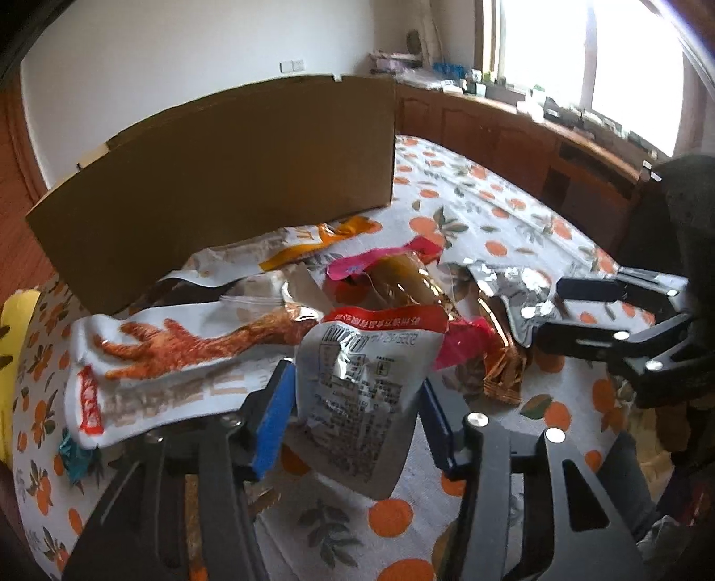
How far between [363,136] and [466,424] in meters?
0.204

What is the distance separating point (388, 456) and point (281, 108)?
20.1 centimetres

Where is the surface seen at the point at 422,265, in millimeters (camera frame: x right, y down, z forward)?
(39, -18, 157)

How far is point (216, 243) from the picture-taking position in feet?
0.632

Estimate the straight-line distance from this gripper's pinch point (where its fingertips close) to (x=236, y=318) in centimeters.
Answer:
6.5

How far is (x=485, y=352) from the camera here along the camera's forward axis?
0.134 meters

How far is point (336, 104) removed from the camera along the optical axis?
0.160 metres

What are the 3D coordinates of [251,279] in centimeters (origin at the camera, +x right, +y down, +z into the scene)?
(-5.8, -0.9, 14.6)

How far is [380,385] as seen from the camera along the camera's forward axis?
0.339 ft

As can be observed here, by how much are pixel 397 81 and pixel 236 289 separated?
1.993 metres

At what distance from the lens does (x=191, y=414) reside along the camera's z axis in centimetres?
9.7

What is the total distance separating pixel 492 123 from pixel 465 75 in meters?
0.620

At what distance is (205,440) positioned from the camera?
0.198ft

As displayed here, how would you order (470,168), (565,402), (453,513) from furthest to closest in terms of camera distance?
(470,168) → (565,402) → (453,513)

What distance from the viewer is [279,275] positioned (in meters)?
0.151

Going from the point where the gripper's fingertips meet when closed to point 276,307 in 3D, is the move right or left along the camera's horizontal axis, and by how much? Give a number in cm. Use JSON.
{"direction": "left", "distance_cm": 4.0}

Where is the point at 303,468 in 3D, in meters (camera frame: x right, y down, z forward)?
(-0.025, 0.082, 0.110)

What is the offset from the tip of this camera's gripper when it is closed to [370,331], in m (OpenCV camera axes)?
(0.007, -0.019, -0.011)

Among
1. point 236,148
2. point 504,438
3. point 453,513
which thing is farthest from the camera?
point 236,148

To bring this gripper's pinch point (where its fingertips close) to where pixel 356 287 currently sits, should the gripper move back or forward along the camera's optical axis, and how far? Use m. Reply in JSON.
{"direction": "forward", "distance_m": 0.029}

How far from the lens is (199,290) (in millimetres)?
142

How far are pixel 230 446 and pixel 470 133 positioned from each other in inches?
64.25

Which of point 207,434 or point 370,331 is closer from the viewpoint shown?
point 207,434

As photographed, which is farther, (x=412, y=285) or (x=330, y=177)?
(x=330, y=177)

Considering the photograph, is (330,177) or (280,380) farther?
(330,177)

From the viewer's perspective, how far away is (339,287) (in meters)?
0.164

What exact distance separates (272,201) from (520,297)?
188mm
